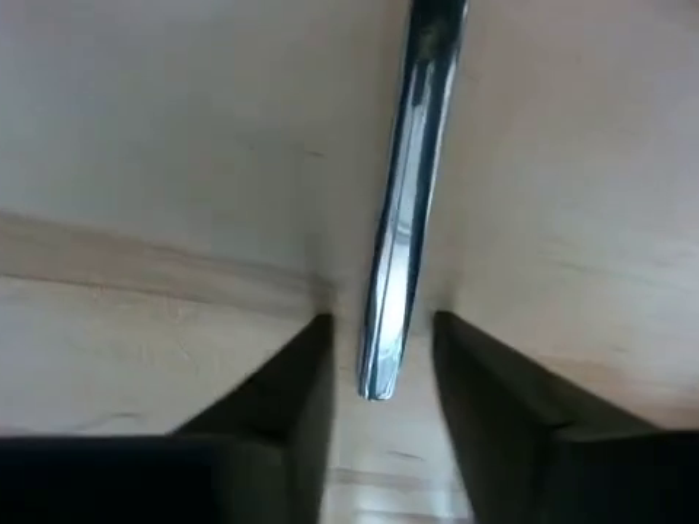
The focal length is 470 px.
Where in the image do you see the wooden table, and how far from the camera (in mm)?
(105,162), 69 mm

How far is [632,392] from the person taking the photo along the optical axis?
12.7cm

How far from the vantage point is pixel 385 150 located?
7.0 centimetres

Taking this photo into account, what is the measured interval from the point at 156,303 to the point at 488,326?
0.069 meters

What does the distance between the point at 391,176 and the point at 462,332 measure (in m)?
0.037

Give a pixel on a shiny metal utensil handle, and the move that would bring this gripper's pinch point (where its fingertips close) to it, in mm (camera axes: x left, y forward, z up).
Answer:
[398,219], offset (2, -30, 25)

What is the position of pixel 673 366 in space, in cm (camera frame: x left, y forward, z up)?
(-8.1, 11.8, -2.6)

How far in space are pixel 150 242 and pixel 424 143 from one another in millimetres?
49

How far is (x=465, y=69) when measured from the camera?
61 mm

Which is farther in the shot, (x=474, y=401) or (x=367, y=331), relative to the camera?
(x=367, y=331)

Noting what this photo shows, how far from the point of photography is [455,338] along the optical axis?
0.090m

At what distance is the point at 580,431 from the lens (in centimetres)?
5.7

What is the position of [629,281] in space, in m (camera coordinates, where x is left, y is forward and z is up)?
(-0.055, 0.093, -0.004)

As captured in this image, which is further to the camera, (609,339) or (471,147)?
(609,339)

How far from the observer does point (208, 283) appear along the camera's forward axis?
0.294 ft

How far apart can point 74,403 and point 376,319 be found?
85 millimetres

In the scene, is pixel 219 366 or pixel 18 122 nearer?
pixel 18 122

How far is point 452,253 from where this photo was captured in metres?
0.086

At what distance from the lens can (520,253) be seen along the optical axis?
87 mm
